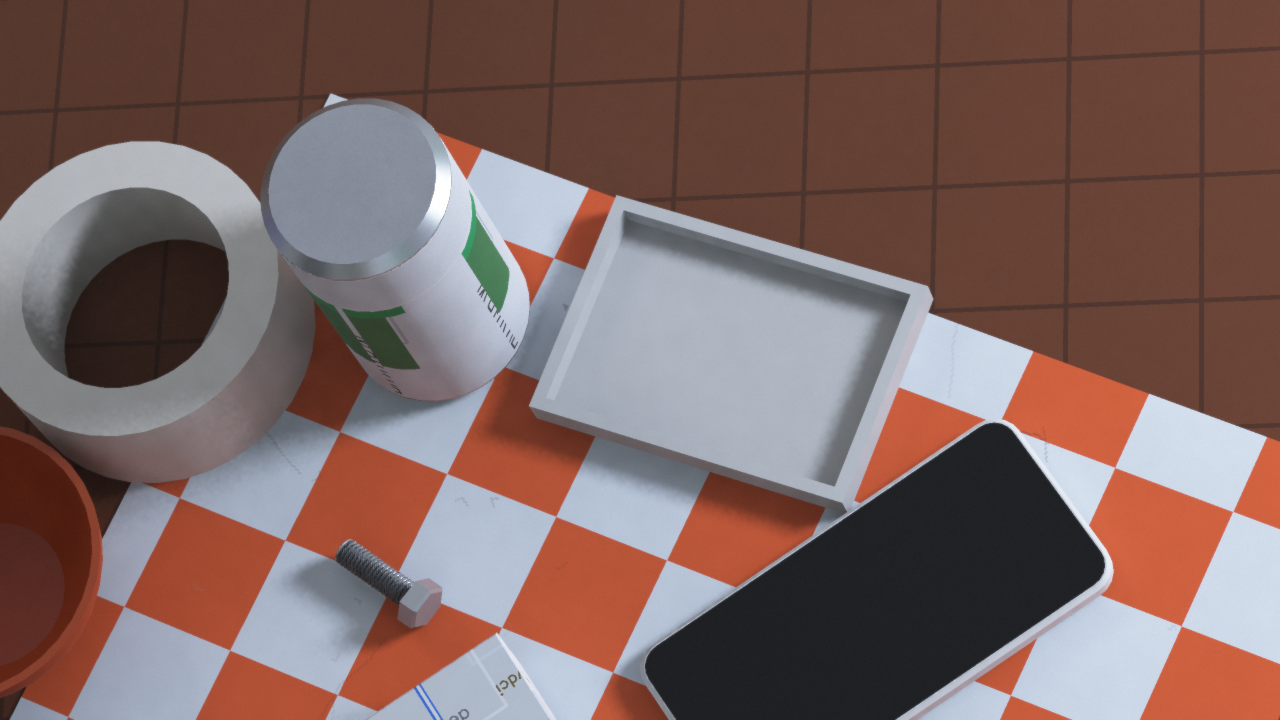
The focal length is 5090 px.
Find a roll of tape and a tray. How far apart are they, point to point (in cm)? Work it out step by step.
Roll of tape: at (205, 388), depth ≈ 176.4 cm
Tray: at (732, 353), depth ≈ 177.6 cm
Gap in the image plane ≈ 18.3 cm
Depth gap = 177.6 − 176.4 = 1.2 cm
Straight-line distance = √(gap in the image plane² + depth gap²) = √(18.3² + 1.2²) = 18.3 cm
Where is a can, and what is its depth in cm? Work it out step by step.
Location: (395, 249)
Opposite edges: (319, 305), (474, 194)
Span in pixels = √((474 − 319)² + (305 − 194)²) = 191 px
Actual span ≈ 6.5 cm
Distance from the camera = focal length × actual span ÷ span in pixels = 5090 × 6.5 ÷ 191 = 173.2 cm
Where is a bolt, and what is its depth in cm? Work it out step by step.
Location: (392, 584)
Opposite edges: (339, 547), (434, 613)
Span in pixels = √((434 − 339)² + (613 − 547)²) = 116 px
Actual span ≈ 4.2 cm
Distance from the camera = focal length × actual span ÷ span in pixels = 5090 × 4.2 ÷ 116 = 184.3 cm
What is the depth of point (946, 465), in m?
1.738
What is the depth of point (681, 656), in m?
1.733
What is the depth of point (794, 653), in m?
1.725
